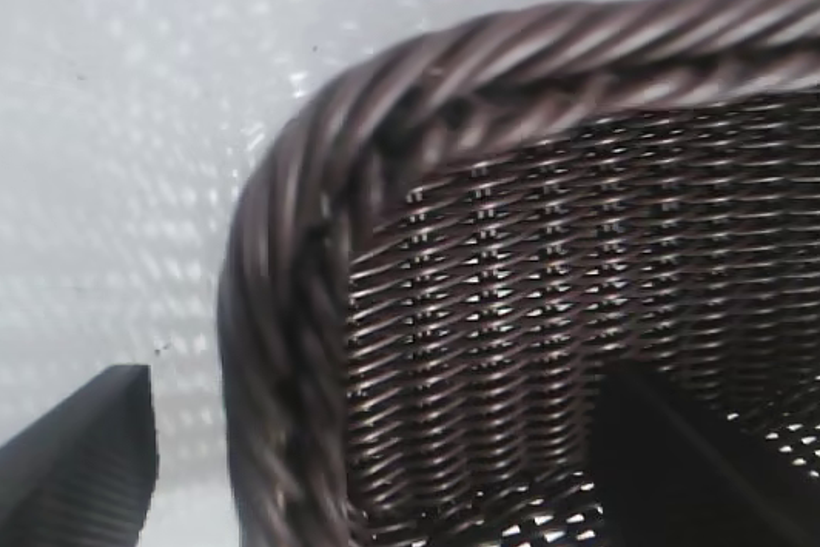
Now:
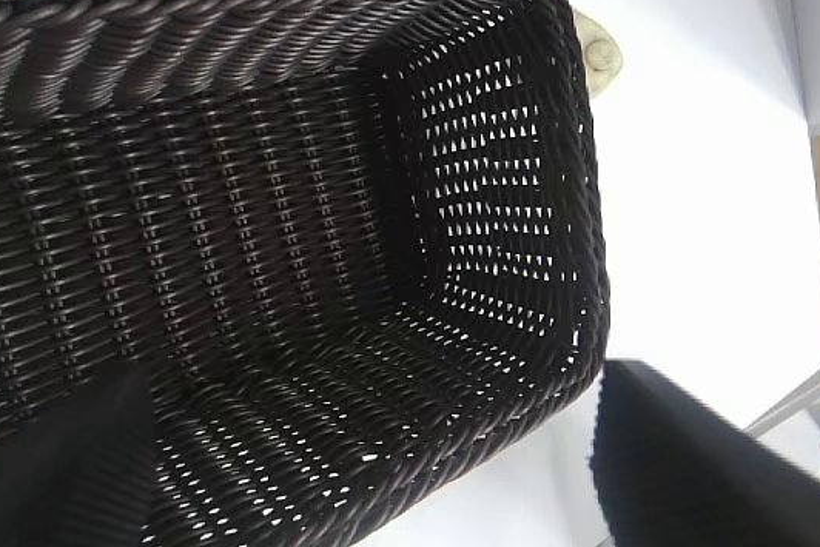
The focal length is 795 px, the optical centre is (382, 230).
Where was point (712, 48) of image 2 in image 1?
out of view
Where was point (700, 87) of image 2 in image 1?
out of view
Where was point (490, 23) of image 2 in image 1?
out of view
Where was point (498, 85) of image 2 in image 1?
out of view
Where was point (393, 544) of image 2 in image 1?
out of view
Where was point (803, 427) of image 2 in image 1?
out of view
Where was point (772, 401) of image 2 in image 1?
out of view
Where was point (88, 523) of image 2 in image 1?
on the gripper
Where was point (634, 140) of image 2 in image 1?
out of view
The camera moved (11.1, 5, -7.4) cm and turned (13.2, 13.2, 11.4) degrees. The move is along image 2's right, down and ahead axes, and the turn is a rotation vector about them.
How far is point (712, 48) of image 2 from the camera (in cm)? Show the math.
Match in image 1: out of view, so can't triangulate
Estimated depth ≈ 60.5 cm
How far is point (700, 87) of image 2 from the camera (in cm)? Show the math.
Match in image 1: out of view, so can't triangulate
Estimated depth ≈ 59.5 cm
